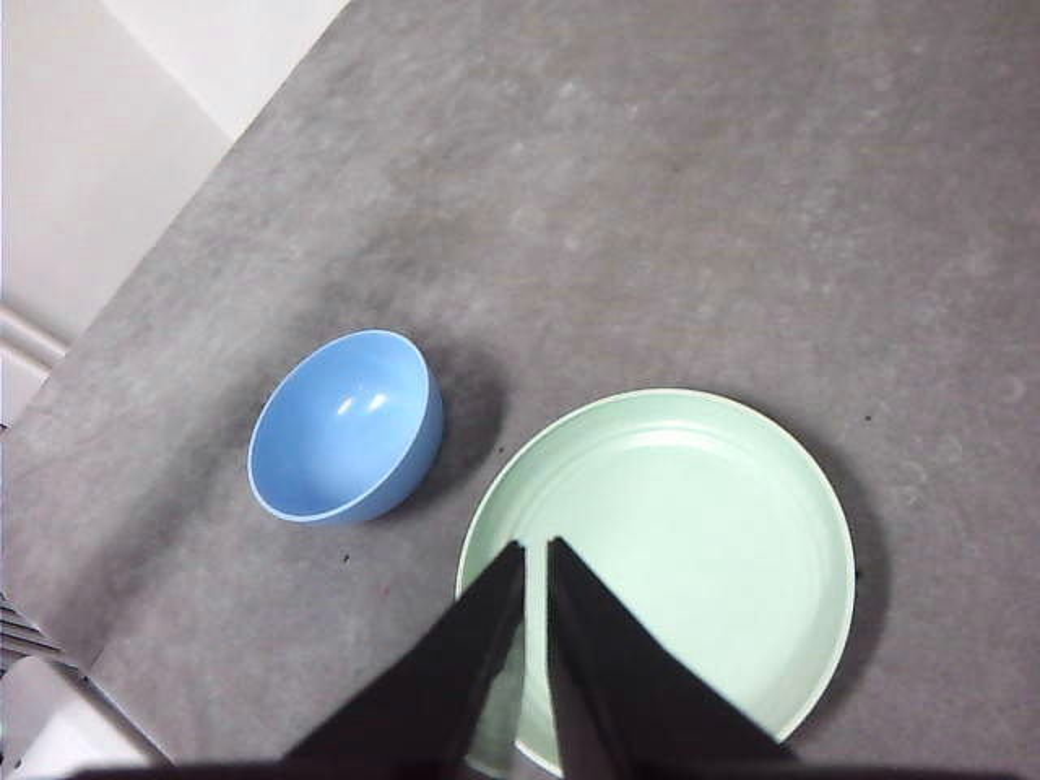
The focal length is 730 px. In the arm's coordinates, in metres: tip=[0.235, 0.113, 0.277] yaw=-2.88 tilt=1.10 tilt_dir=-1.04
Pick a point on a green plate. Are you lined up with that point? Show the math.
Green plate: at (691, 502)
Going straight down, the gripper lands: below the image
Error right in the image ≈ -0.027 m
Error up in the image ≈ 0.140 m
Image right, in the arm's axes = (cos(yaw), sin(yaw)) = (cos(-2.88), sin(-2.88)) = (-0.966, -0.259)
Image up, in the arm's axes = (-sin(yaw), cos(yaw)) = (0.259, -0.966)
Move = error right × image right + error up × image up = -0.027 × (-0.966, -0.259) + 0.140 × (0.259, -0.966) = (0.062, -0.128) m
New position = tip + move = (0.235, 0.113) + (0.062, -0.128) = (0.297, -0.015) m
Distance to move = √(0.062² + (-0.128)²) = 0.142 m
Lined up (within 0.02 m)? 0.142 ≥ 0.02, so no
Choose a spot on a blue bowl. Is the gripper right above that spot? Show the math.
Blue bowl: at (345, 442)
Going straight down, the gripper lands: below the image
Error right in the image ≈ -0.255 m
Error up in the image ≈ 0.230 m
Image right, in the arm's axes = (cos(yaw), sin(yaw)) = (cos(-2.88), sin(-2.88)) = (-0.966, -0.259)
Image up, in the arm's axes = (-sin(yaw), cos(yaw)) = (0.259, -0.966)
Move = error right × image right + error up × image up = -0.255 × (-0.966, -0.259) + 0.230 × (0.259, -0.966) = (0.306, -0.156) m
New position = tip + move = (0.235, 0.113) + (0.306, -0.156) = (0.541, -0.043) m
Distance to move = √(0.306² + (-0.156)²) = 0.343 m
Lined up (within 0.02 m)? 0.343 ≥ 0.02, so no
